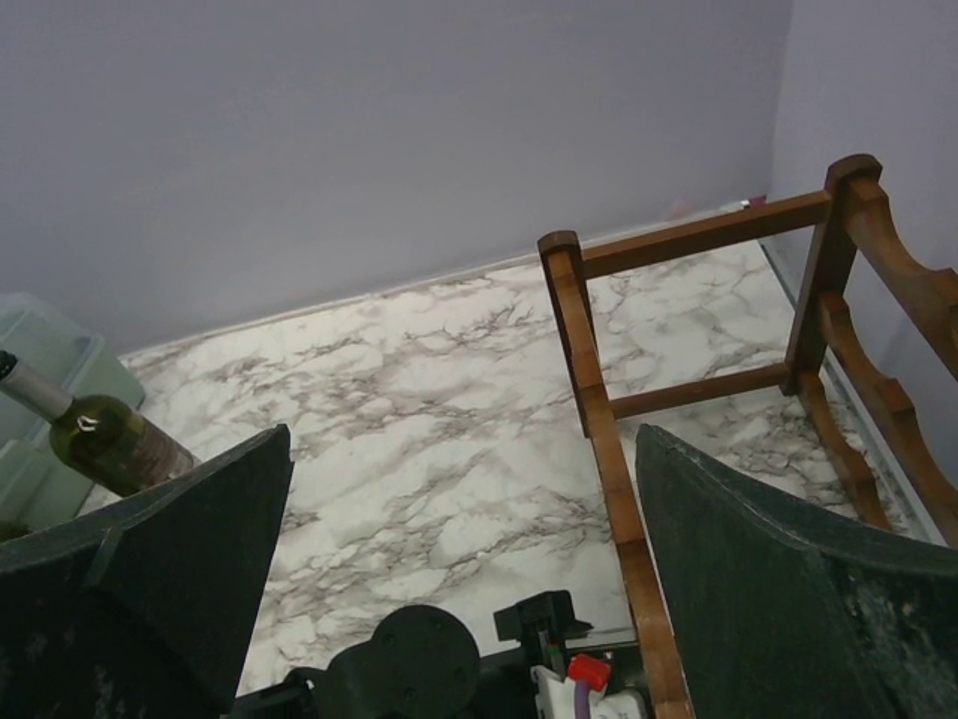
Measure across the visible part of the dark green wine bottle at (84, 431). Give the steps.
Real span: about 7.2 cm
Endpoints: (65, 463), (106, 395)
Span in the image = sqrt((106 - 65)^2 + (463 - 395)^2) = 79 px
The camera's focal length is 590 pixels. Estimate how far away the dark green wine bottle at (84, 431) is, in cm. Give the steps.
Distance from the camera = focal length * real span / span in the image = 590 * 7.2 / 79 = 53.8 cm
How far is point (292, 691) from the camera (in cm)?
32.6
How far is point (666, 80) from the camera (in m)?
0.649
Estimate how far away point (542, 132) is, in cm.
68.9
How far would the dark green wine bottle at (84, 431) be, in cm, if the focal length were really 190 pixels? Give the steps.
Distance from the camera = focal length * real span / span in the image = 190 * 7.2 / 79 = 17.3 cm
